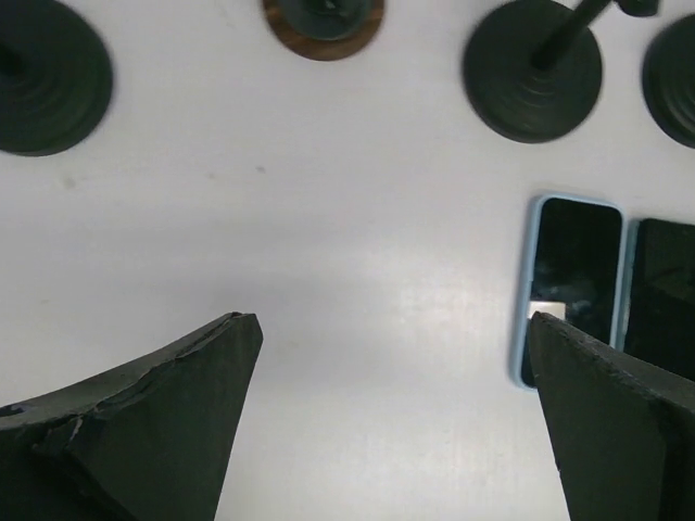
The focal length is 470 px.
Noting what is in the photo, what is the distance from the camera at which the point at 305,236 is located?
35.2 centimetres

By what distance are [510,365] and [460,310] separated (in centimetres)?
5.7

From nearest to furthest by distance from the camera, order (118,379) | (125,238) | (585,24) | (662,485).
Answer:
1. (662,485)
2. (118,379)
3. (585,24)
4. (125,238)

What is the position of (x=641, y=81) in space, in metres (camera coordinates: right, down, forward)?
(0.245, -0.150, 0.369)

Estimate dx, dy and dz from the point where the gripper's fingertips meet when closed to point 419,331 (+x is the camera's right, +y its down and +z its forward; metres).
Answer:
(0.040, 0.033, 0.201)

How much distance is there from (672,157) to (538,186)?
124mm

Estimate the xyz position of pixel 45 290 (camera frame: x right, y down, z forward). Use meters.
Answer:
(-0.207, 0.021, 0.344)

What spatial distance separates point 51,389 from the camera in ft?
1.11

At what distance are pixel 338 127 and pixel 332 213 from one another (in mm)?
65

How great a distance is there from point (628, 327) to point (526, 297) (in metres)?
0.09

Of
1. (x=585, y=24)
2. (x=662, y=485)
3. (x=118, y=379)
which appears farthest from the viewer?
(x=585, y=24)

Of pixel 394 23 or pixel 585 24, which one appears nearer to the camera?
pixel 585 24

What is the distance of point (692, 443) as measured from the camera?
62 millimetres

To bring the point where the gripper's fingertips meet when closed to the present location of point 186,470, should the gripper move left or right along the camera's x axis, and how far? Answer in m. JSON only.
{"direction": "left", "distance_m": 0.049}

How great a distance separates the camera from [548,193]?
36.0 centimetres

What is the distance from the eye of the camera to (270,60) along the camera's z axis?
0.36m

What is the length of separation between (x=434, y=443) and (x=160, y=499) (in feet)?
0.93

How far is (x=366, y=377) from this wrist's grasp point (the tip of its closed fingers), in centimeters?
20.8

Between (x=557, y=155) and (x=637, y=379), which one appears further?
(x=557, y=155)

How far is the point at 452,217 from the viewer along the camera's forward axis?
1.170 feet

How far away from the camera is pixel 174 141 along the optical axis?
13.94 inches

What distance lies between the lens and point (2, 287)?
13.51 inches

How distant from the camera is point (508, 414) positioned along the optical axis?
0.35m

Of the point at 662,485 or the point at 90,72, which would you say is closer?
the point at 662,485

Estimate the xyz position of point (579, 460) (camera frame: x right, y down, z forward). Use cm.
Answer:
(5.4, 4.7, 10.4)

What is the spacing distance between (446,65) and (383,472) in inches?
12.35

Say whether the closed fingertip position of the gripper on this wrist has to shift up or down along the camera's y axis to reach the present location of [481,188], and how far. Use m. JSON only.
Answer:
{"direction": "up", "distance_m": 0.076}
